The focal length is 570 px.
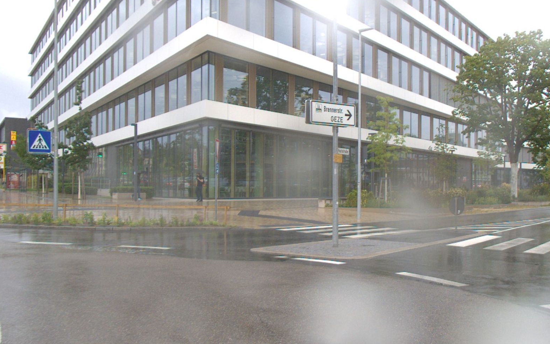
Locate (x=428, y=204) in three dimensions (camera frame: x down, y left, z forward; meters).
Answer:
(1.64, -8.01, 29.19)

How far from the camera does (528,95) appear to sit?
142ft

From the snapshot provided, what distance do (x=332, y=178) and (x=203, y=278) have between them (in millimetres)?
41274

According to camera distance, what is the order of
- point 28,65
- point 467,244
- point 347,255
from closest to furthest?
point 347,255
point 467,244
point 28,65

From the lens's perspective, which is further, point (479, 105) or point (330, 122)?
point (479, 105)

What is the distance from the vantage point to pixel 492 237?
17.2 meters

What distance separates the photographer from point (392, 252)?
515 inches

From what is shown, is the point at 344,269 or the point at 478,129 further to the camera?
the point at 478,129

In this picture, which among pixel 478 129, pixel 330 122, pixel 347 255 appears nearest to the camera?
pixel 347 255

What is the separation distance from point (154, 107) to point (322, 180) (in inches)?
597

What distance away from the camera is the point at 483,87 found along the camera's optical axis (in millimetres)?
45842

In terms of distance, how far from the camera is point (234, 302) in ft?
23.9

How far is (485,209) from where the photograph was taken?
118 feet

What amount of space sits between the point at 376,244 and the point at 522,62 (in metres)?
41.5

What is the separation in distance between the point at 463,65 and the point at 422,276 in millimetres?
44044

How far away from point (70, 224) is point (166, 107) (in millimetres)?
26454

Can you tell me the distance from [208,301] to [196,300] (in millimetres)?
154

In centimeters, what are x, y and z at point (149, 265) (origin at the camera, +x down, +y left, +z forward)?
(167, 237, 1084)

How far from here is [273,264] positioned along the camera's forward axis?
11.1m

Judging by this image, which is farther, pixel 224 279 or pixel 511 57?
pixel 511 57

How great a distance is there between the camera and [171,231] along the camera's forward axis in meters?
18.6

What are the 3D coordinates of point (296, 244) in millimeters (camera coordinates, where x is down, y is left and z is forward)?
(1797, -556, 14781)

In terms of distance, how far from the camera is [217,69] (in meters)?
38.2
